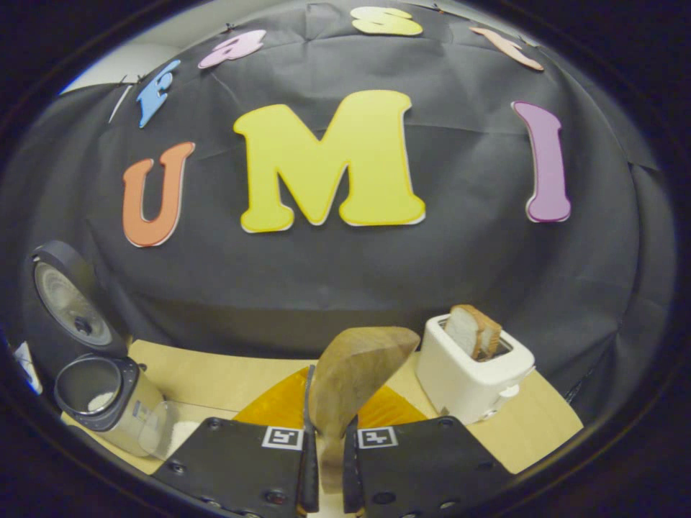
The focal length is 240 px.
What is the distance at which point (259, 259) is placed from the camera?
45.7 cm

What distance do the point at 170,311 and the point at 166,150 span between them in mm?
525

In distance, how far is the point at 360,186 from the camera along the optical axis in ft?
1.322

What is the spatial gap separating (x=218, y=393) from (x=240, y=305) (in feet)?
0.793

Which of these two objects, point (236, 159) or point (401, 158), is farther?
point (236, 159)

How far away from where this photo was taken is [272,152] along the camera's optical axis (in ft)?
1.351

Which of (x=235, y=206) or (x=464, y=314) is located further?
(x=235, y=206)

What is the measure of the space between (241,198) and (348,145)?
244mm

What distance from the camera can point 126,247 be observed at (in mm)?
484

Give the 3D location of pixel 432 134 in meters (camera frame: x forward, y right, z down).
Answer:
(0.363, 0.166, -0.265)

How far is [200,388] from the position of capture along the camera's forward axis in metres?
0.387

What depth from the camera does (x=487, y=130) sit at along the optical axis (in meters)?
0.339

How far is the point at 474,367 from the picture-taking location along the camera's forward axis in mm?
266

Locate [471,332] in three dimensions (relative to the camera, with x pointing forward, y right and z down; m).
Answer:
(0.333, 0.210, 0.130)

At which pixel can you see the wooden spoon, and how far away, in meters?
[353,381], 0.076 meters

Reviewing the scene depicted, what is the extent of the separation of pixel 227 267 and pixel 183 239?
15.0 cm

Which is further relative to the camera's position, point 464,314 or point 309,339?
point 309,339

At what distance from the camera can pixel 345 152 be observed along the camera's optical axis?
393mm
